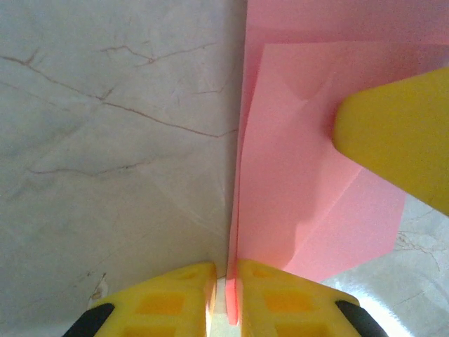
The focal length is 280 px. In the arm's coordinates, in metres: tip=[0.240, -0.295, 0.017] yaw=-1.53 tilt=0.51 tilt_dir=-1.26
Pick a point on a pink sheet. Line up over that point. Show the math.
Pink sheet: pixel (313, 215)
Where the gripper would land: (220, 271)
Gap right in the image ≈ 0.038 m
Gap up in the image ≈ 0.013 m
Image right, in the arm's axes = (cos(yaw), sin(yaw)) = (cos(-1.53), sin(-1.53)) = (0.041, -0.999)
Image up, in the arm's axes = (-sin(yaw), cos(yaw)) = (0.999, 0.041)
Move = gap right × image right + gap up × image up = 0.038 × (0.041, -0.999) + 0.013 × (0.999, 0.041) = (0.015, -0.037) m
New position = tip + move = (0.240, -0.295) + (0.015, -0.037) = (0.255, -0.332) m
Length of the move = √(0.015² + (-0.037)²) = 0.040 m
Already lined up (within 0.02 m)? 0.040 ≥ 0.02, so no
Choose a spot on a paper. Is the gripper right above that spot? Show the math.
Paper: pixel (289, 21)
Where the gripper would land: (220, 271)
Gap right in the image ≈ 0.020 m
Gap up in the image ≈ 0.077 m
Image right, in the arm's axes = (cos(yaw), sin(yaw)) = (cos(-1.53), sin(-1.53)) = (0.041, -0.999)
Image up, in the arm's axes = (-sin(yaw), cos(yaw)) = (0.999, 0.041)
Move = gap right × image right + gap up × image up = 0.020 × (0.041, -0.999) + 0.077 × (0.999, 0.041) = (0.078, -0.017) m
New position = tip + move = (0.240, -0.295) + (0.078, -0.017) = (0.318, -0.312) m
Length of the move = √(0.078² + (-0.017)²) = 0.080 m
Lined up (within 0.02 m)? 0.080 ≥ 0.02, so no
